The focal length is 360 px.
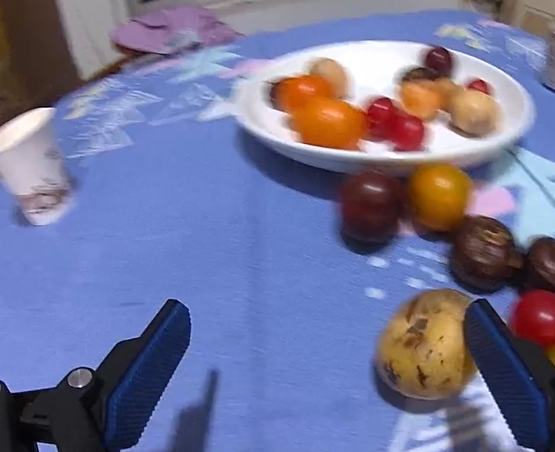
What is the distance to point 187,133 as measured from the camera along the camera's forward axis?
0.34m

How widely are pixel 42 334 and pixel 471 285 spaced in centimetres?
25.2

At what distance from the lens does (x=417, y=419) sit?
12.3cm

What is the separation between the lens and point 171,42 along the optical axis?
0.98 m

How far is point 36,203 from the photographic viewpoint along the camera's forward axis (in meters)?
0.26

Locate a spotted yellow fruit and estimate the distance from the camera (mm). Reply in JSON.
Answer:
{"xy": [424, 352], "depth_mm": 107}

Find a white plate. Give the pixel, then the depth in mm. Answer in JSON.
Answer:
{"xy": [517, 103], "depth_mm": 237}

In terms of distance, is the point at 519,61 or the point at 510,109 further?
the point at 519,61

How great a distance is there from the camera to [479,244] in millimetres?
154

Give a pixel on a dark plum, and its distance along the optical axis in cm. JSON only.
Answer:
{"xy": [370, 205], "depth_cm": 17.7}

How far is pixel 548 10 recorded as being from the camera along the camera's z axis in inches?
34.93

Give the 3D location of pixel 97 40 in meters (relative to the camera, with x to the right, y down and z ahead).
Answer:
(-0.753, -0.719, 1.163)

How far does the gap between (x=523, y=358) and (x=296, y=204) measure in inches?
6.92

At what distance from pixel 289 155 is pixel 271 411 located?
156 mm

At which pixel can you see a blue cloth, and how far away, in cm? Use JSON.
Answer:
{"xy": [215, 266], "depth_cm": 20.4}

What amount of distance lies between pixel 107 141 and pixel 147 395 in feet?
1.15

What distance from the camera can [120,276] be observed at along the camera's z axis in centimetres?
21.1

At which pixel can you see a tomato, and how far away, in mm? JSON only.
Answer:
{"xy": [540, 318], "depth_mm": 115}

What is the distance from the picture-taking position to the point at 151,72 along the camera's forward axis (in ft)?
1.68

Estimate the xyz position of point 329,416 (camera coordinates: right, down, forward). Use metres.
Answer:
(0.019, 0.079, 0.132)

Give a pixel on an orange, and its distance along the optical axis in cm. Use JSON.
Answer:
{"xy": [439, 195], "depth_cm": 17.3}

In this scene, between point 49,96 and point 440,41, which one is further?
point 49,96

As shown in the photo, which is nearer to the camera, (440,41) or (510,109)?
(510,109)
